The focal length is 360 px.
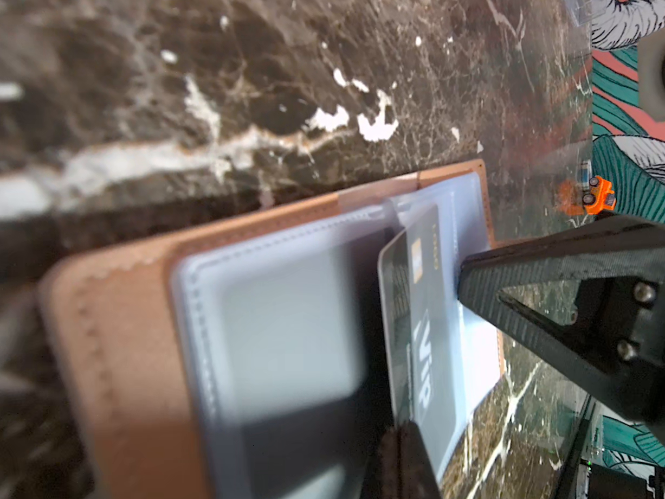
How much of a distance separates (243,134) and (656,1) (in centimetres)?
76.2

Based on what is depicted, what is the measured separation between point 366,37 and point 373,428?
10.4 centimetres

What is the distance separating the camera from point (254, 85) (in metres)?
0.082

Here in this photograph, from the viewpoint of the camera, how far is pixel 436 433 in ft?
0.392

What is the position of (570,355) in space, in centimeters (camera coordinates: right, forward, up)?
(9.0, 12.6, -3.8)

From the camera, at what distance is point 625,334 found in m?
0.117

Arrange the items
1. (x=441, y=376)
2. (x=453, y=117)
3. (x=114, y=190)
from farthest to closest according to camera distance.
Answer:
(x=453, y=117) > (x=441, y=376) > (x=114, y=190)

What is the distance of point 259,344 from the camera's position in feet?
0.232

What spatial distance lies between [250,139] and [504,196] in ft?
0.555

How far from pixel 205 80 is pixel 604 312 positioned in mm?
154

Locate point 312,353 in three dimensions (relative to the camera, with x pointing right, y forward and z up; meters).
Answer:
(-0.003, 0.080, -0.020)

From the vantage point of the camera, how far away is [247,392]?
6.9 centimetres

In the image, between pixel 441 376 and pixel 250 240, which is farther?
pixel 441 376

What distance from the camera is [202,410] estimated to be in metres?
0.064

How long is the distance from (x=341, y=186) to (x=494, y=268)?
70 mm

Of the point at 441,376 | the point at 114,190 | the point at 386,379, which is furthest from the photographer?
the point at 441,376

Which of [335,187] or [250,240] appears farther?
[335,187]

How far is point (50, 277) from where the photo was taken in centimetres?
5.6

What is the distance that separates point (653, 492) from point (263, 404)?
0.432 m

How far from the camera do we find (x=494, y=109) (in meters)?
0.187

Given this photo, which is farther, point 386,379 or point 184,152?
point 386,379

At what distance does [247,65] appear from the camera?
0.265ft

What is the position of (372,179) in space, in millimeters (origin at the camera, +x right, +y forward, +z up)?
(13, 111, 20)
